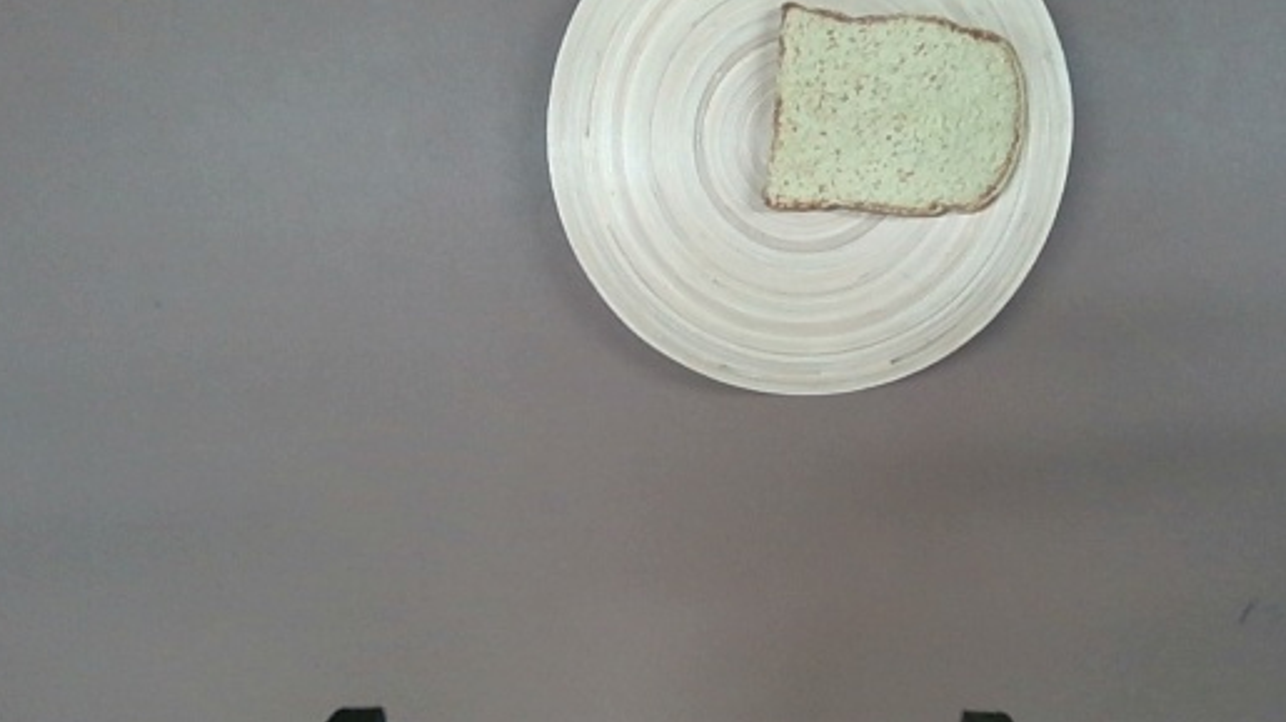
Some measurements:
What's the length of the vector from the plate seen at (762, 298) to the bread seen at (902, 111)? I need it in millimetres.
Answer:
138 millimetres
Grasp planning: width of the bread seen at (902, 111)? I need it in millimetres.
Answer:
142 millimetres
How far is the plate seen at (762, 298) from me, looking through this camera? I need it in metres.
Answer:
0.601 metres
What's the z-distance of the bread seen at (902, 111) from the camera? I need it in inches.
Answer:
22.1 inches
